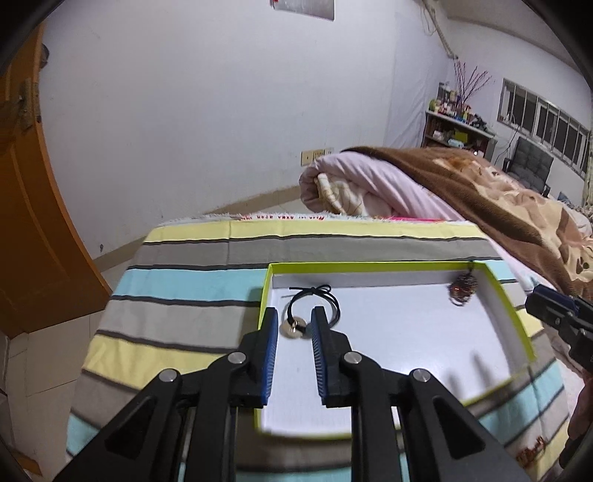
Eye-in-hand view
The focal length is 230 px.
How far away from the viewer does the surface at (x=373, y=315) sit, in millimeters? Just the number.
209
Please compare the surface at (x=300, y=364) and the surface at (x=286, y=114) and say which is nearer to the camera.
surface at (x=300, y=364)
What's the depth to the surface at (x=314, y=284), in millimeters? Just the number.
230
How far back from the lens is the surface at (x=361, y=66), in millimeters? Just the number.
1054
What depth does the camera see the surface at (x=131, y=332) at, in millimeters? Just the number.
179
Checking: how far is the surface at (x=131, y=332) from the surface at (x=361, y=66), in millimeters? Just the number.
1679
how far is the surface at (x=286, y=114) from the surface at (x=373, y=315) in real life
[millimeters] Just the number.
1174
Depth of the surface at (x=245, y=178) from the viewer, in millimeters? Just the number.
1166
